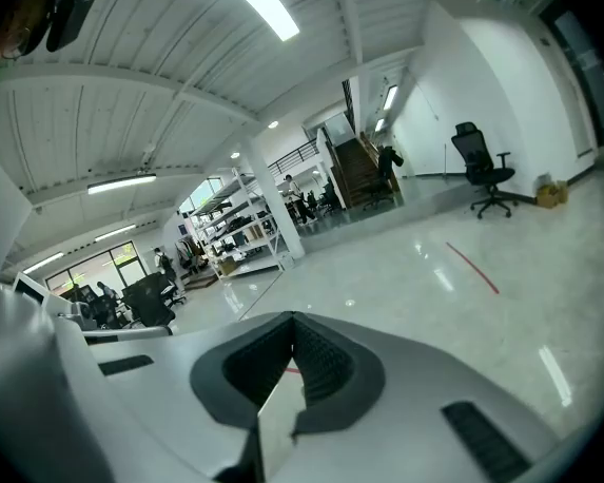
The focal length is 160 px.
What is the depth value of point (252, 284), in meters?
Roughly 2.773m from the viewpoint.

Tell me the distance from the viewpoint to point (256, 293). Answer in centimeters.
228.8cm or so.

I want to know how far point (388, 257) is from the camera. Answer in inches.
Roughly 67.2in from the viewpoint.

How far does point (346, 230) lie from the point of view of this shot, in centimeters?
It's roughly 276.0cm from the lens.

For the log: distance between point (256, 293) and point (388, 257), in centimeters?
About 186.8cm.

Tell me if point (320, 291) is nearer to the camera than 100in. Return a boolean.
true

